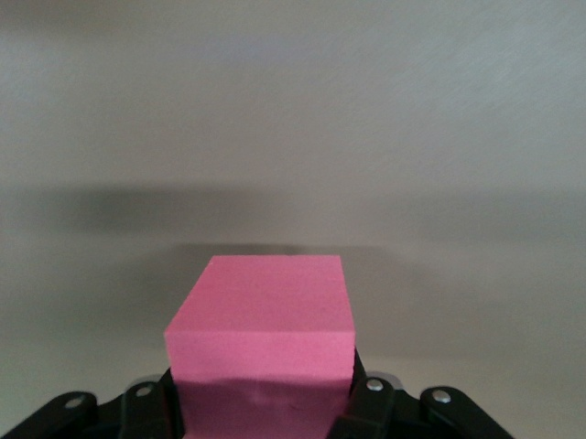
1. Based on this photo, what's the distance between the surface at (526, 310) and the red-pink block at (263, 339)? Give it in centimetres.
Best guess: 20cm.
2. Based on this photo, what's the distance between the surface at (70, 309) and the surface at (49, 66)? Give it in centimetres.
Best guess: 16cm.
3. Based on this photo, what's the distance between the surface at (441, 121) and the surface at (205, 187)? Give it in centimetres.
Best guess: 15cm.
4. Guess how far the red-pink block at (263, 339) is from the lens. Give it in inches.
The camera is 4in from the red-pink block at (263, 339).
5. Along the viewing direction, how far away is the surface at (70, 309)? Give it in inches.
It's 10in away.
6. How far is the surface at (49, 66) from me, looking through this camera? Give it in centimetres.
Maybe 21cm.
